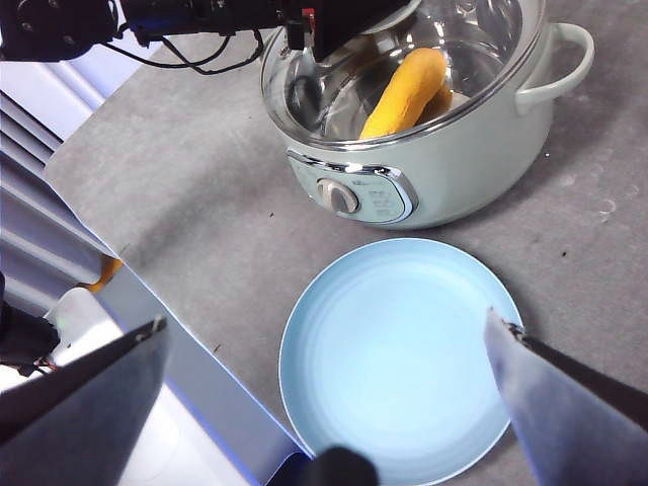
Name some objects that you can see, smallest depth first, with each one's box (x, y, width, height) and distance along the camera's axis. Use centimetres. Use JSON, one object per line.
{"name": "electric cooking pot", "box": [261, 0, 333, 229], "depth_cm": 32.6}
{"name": "light blue plate", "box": [279, 239, 242, 247], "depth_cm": 38.3}
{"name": "yellow toy vegetable", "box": [359, 48, 88, 91], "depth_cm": 42.2}

